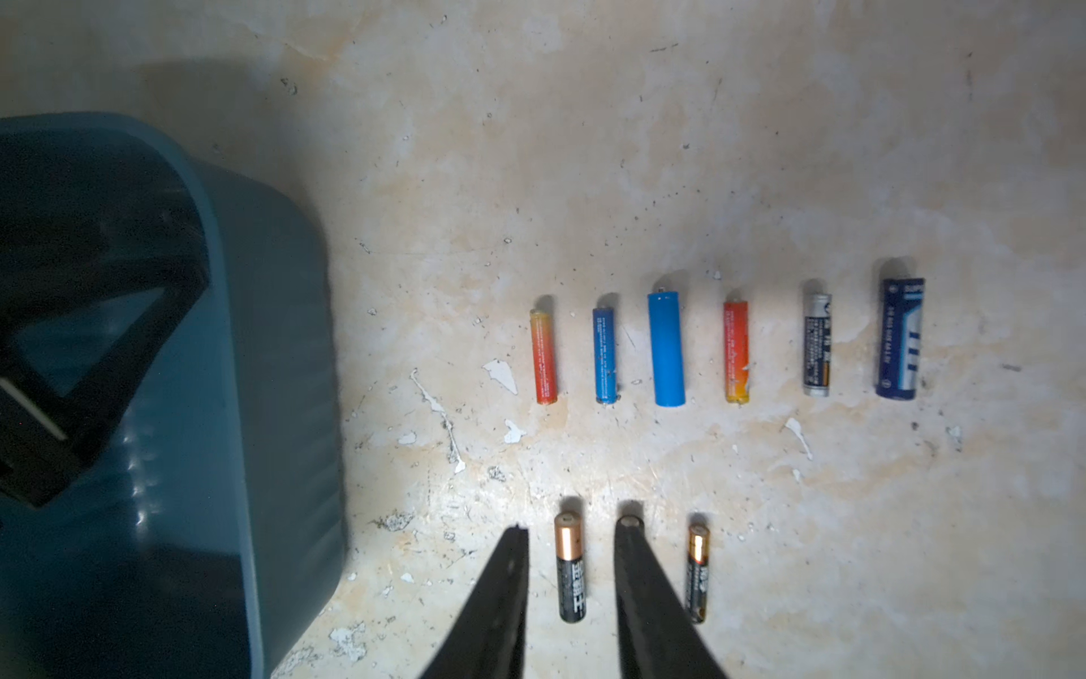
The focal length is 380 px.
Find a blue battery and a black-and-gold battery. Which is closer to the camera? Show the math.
Blue battery: at (903, 291), depth: about 15.6 cm
Black-and-gold battery: at (567, 521), depth: about 18.8 cm
Comparison: 15.6 < 18.8
Answer: blue battery
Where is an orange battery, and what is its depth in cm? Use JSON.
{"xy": [737, 338], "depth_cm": 16.9}
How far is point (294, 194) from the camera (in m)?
0.202
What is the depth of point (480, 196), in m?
0.188
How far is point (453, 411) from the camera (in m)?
0.201
